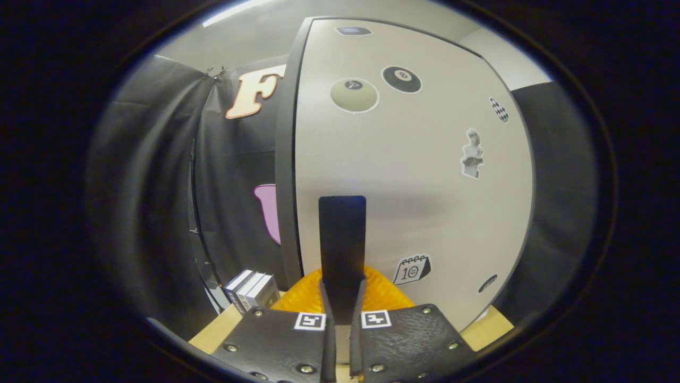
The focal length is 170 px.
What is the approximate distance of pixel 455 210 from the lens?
148 mm

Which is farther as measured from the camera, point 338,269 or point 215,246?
point 215,246

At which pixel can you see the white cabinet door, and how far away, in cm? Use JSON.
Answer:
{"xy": [424, 175], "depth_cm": 14.0}

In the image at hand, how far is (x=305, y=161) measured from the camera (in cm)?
12.7

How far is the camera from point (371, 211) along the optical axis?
13.8 centimetres

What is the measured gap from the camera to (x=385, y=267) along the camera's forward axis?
5.78 inches

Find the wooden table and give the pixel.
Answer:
(212,332)

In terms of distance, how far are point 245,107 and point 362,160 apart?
2.195 feet

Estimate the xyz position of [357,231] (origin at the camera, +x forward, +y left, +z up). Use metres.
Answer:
(0.109, -0.008, -0.024)

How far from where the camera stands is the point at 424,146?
0.136m

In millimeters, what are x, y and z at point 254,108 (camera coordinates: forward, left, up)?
(513, 338, 389)

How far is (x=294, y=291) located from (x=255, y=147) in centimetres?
56.4

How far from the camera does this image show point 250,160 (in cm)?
51.2

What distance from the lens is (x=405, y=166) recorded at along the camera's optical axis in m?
0.137

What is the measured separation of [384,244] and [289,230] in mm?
81

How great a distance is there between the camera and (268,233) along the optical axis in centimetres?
51.2

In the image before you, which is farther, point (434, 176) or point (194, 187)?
point (194, 187)

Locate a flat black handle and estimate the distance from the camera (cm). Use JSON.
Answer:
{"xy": [342, 234], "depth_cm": 10.9}

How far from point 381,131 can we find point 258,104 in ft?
2.052

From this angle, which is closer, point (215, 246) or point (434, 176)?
point (434, 176)
